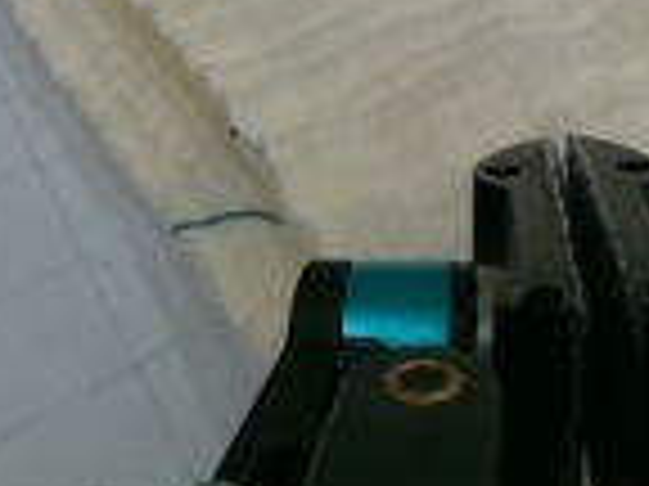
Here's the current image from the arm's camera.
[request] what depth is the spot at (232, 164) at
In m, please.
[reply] The estimated depth of the spot at (232, 164) from the camera is 0.149 meters.
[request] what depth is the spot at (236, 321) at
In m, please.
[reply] The estimated depth of the spot at (236, 321) from the camera is 0.135 meters.
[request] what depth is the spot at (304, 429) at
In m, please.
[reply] The estimated depth of the spot at (304, 429) from the camera is 0.077 meters.
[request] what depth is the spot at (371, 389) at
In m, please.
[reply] The estimated depth of the spot at (371, 389) from the camera is 0.071 meters.
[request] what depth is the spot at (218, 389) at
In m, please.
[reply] The estimated depth of the spot at (218, 389) from the camera is 0.131 meters.
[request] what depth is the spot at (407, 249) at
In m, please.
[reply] The estimated depth of the spot at (407, 249) from the camera is 0.124 meters.
